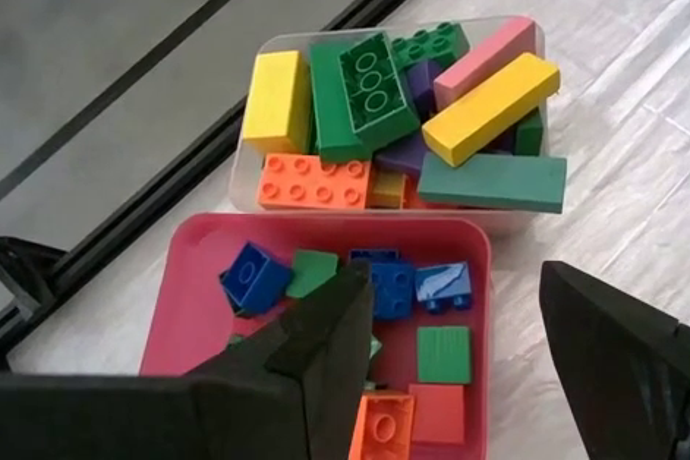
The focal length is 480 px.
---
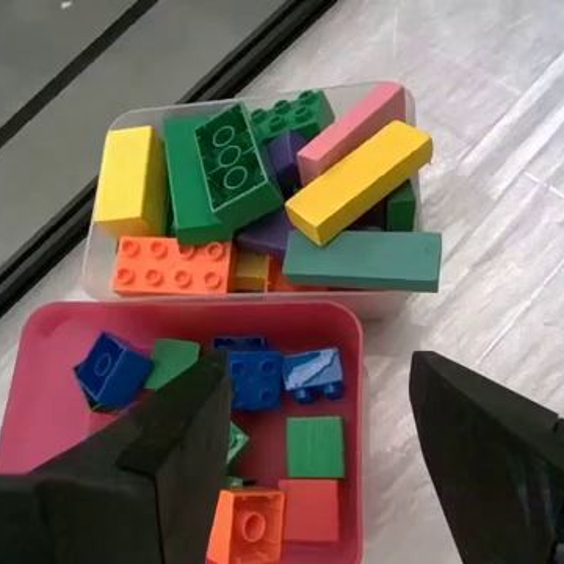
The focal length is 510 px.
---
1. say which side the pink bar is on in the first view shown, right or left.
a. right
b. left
a.
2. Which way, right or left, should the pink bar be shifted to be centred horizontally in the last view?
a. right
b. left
b.
